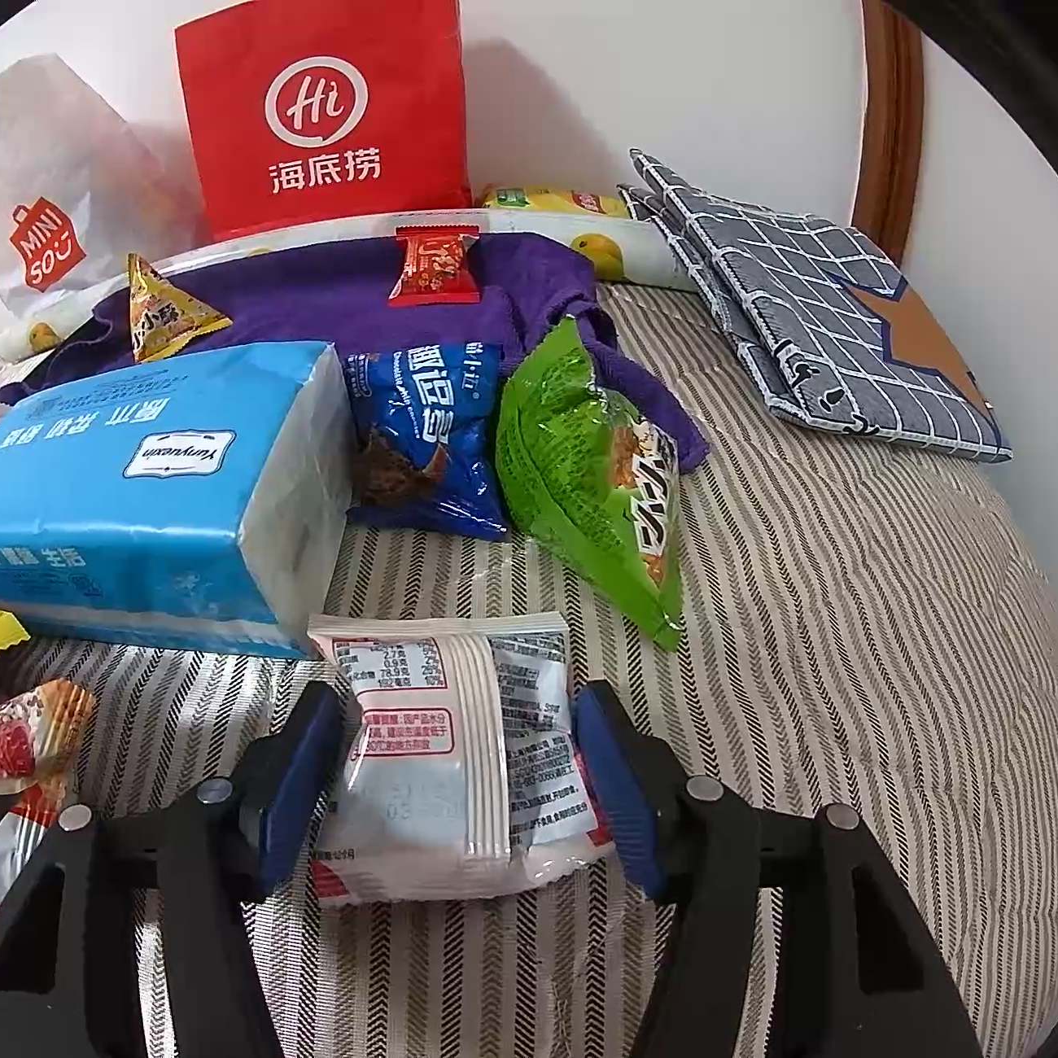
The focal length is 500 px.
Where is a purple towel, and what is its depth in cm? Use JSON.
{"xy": [325, 291], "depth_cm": 29.7}
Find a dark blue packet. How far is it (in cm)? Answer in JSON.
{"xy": [425, 402], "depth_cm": 14.5}
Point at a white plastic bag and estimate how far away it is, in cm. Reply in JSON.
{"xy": [421, 798], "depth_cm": 9.4}
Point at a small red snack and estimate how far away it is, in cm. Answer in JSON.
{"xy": [434, 277], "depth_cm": 27.4}
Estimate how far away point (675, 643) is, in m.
0.13
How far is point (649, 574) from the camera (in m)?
0.13
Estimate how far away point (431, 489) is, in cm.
15.5
